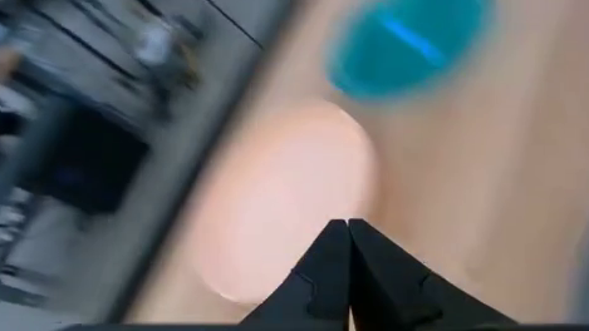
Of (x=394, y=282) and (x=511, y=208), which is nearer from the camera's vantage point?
(x=394, y=282)

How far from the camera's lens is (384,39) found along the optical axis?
0.397 m

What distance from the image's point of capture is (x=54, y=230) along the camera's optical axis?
9.215 feet

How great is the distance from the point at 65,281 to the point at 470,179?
2634 mm

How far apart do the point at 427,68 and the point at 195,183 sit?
0.890 feet

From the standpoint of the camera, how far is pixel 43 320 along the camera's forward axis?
90.72 inches

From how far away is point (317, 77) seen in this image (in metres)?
0.433

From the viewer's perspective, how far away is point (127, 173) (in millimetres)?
2420

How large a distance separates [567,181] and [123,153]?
2445 millimetres

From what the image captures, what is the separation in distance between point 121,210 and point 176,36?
4.113 feet

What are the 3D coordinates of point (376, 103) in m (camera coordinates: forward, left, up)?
(0.362, -0.073, 0.055)

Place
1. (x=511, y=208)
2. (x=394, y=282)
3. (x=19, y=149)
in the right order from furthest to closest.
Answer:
(x=19, y=149), (x=511, y=208), (x=394, y=282)

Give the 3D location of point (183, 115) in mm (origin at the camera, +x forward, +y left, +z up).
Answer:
(2517, 674, 303)

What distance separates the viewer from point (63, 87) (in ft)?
7.632

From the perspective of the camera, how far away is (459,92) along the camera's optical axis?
0.314 m

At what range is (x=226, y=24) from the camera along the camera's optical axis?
2.818 metres

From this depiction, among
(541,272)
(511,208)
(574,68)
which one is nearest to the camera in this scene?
(541,272)

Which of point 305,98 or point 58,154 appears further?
point 58,154

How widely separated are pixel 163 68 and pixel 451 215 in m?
2.888

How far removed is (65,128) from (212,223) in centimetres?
208.0

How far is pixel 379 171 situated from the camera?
32.1 centimetres

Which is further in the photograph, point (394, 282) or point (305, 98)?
point (305, 98)

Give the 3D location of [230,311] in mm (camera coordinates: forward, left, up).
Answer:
(338, 53, -122)
